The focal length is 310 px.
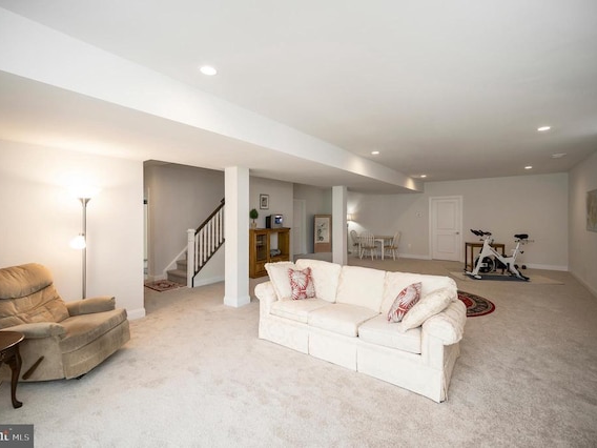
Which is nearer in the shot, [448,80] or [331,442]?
[331,442]

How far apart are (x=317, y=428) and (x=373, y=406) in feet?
1.64

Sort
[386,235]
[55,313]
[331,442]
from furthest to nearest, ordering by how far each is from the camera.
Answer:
[386,235], [55,313], [331,442]

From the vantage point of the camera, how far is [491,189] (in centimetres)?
900

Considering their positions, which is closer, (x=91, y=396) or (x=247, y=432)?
(x=247, y=432)

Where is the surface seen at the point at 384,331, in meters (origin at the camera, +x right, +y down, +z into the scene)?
(0.75, 0.94, 2.67)

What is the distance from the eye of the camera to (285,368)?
2887 mm

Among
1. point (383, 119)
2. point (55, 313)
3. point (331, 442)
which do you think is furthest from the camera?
point (383, 119)

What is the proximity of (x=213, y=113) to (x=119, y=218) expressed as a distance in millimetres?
2320

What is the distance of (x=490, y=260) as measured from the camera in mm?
7648

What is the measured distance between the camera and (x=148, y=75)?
2.50m

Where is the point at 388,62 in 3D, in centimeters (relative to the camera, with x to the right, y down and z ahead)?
(70, -126, 239)

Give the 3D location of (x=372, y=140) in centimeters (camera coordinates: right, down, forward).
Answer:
(115, -130, 474)

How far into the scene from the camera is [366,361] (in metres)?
2.77

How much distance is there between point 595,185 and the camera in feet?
17.7

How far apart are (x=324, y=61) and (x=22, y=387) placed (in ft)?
12.1

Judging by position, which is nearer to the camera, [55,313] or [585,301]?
[55,313]

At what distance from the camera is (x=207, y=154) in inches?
155

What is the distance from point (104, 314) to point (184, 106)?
7.27 ft

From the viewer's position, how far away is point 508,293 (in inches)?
223

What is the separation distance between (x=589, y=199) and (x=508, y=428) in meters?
5.62

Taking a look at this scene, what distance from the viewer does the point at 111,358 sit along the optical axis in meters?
3.08

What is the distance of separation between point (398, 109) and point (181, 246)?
5939mm
